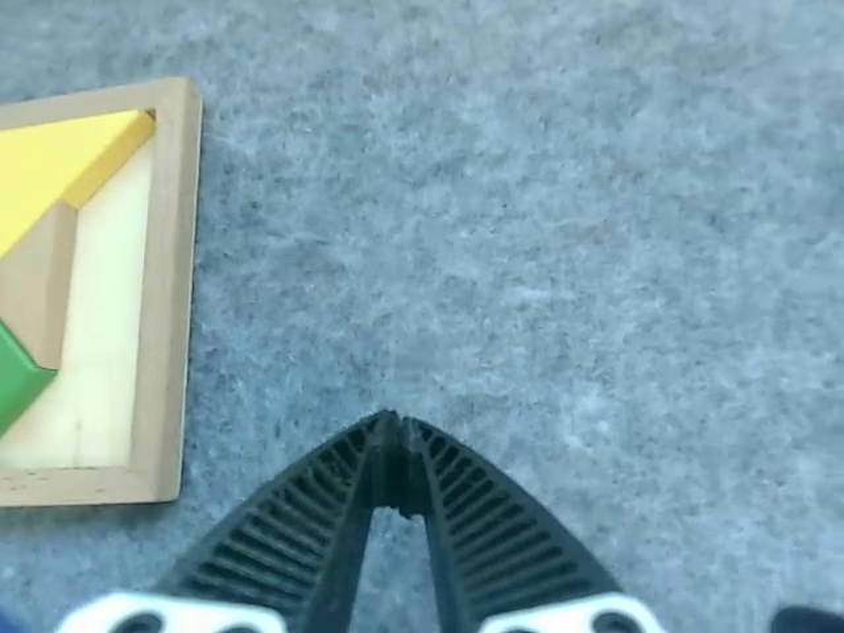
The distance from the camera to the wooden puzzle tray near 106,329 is seventeen centimetres.
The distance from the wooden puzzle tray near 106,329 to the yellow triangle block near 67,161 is five centimetres.
